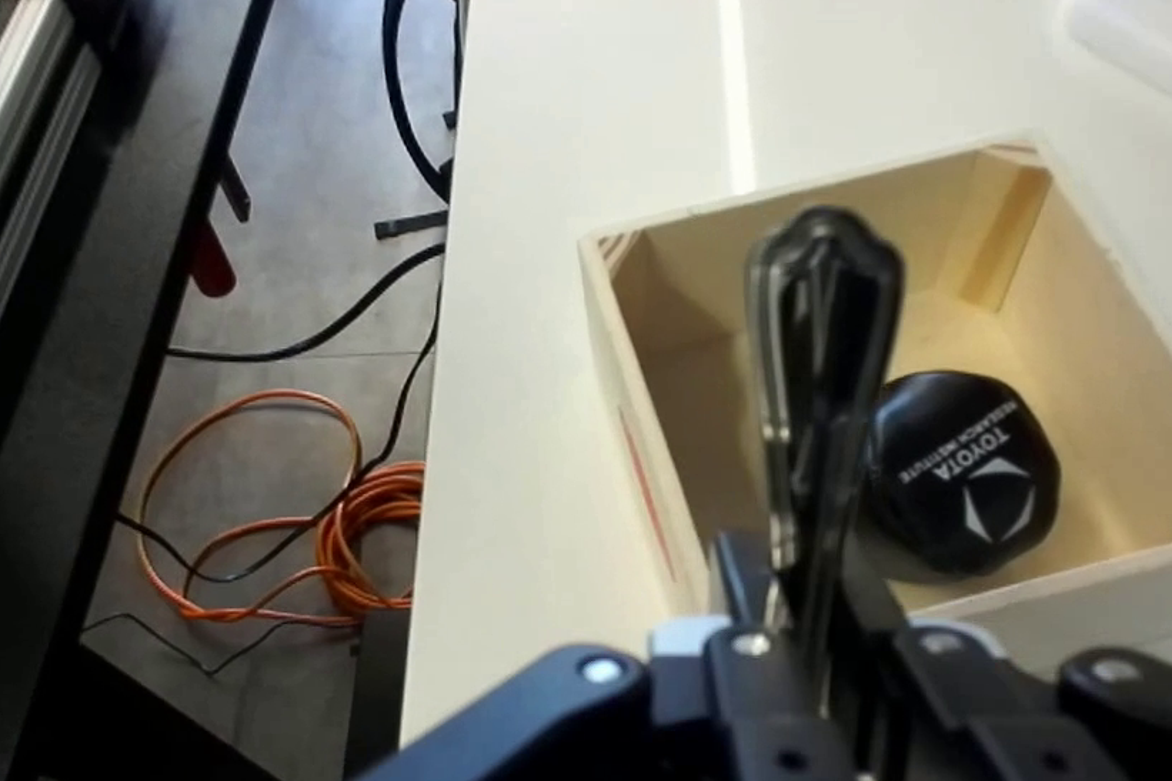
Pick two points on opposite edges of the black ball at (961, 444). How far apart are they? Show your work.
Real span ≈ 5.1 cm
Endpoints: (961, 373), (961, 577)
Apparent span = 577 - 373 = 204 px
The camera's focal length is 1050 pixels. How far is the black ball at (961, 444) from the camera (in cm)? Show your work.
Distance from the camera = focal length · real span / apparent span = 1050 · 5.1 / 204 = 26.2 cm
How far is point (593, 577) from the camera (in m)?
0.299
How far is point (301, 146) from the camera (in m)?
1.645
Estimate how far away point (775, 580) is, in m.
0.150
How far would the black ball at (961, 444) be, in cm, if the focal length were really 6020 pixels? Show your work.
Distance from the camera = focal length · real span / apparent span = 6020 · 5.1 / 204 = 150.5 cm
